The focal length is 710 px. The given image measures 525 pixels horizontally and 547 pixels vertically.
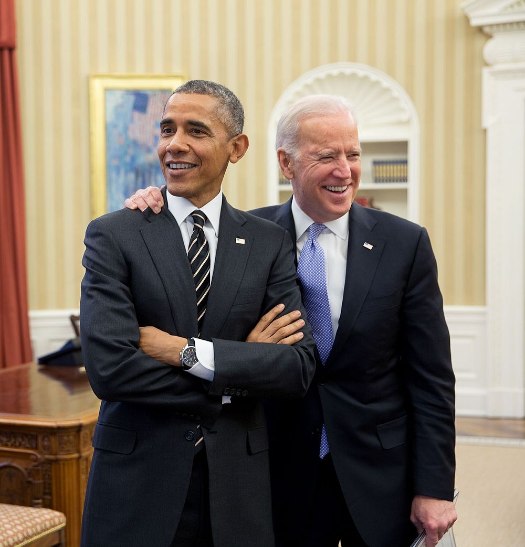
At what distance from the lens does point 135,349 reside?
158cm

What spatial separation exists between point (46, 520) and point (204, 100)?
1.80m

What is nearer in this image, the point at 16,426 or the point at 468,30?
the point at 16,426

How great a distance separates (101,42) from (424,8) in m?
3.04

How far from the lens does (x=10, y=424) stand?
2.93 meters

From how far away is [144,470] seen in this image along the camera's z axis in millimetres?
1581

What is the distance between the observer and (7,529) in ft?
8.34

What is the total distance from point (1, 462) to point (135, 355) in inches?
68.9

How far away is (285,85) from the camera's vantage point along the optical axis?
6.65 m

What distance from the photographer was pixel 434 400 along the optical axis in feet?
6.15

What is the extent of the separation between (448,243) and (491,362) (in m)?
1.15

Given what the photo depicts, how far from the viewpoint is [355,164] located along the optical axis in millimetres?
1888

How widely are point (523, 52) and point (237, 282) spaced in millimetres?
5465

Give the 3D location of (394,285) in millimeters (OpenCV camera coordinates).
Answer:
(348, 32, 1874)

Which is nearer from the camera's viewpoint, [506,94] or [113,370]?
[113,370]

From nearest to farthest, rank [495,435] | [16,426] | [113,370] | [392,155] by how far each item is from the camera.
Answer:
[113,370] < [16,426] < [495,435] < [392,155]

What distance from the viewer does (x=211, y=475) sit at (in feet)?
5.21

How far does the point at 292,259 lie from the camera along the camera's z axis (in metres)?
1.83

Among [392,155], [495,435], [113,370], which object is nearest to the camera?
[113,370]

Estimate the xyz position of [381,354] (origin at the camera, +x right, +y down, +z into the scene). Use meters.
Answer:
(0.32, 0.22, 1.88)

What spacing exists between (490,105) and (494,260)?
1.39 m

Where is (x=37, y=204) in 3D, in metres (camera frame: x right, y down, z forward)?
(-2.17, -0.66, 6.80)

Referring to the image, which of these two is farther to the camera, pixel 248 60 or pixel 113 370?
pixel 248 60
